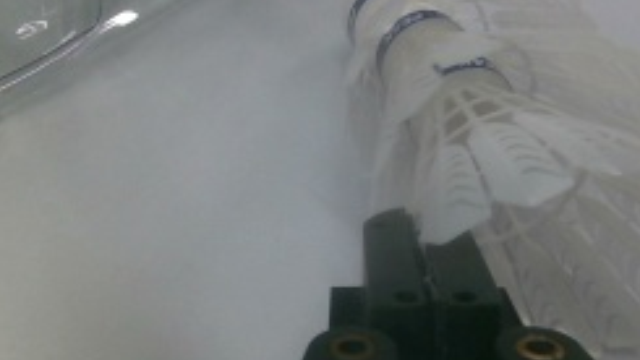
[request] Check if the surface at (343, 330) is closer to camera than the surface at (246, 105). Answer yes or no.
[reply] Yes.
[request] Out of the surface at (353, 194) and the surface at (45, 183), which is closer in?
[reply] surface at (353, 194)
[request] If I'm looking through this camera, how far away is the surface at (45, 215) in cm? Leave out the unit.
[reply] 17.8
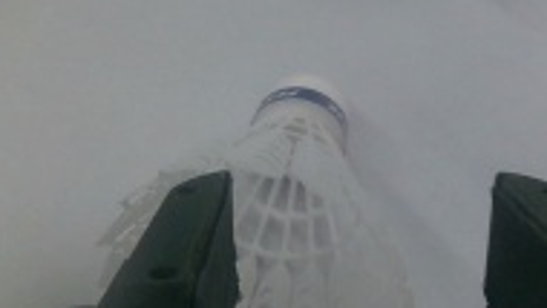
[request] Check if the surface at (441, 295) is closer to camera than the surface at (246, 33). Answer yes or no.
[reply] Yes.
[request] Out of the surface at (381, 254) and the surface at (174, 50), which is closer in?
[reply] surface at (381, 254)
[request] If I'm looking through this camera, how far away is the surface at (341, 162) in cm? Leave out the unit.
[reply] 16.9
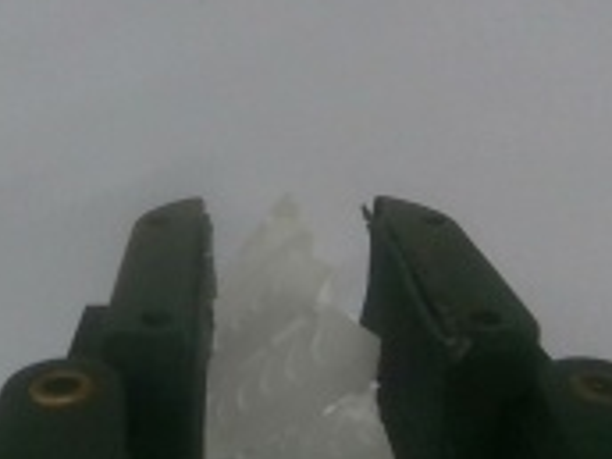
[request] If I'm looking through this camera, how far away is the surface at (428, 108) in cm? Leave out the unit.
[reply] 19.2
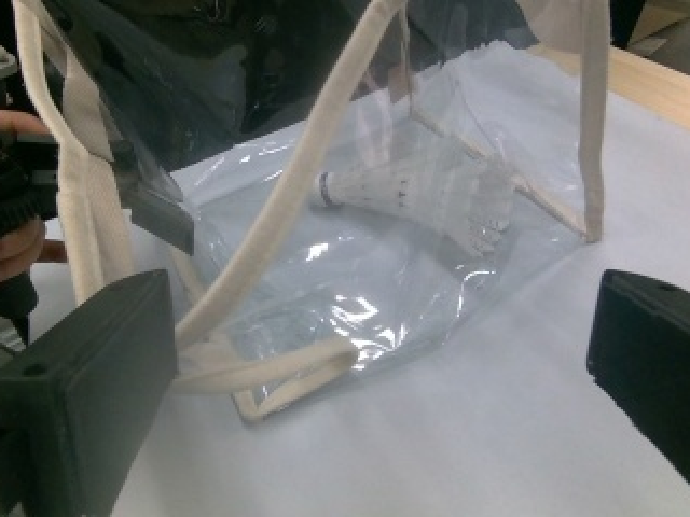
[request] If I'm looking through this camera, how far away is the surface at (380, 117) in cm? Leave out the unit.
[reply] 43.0
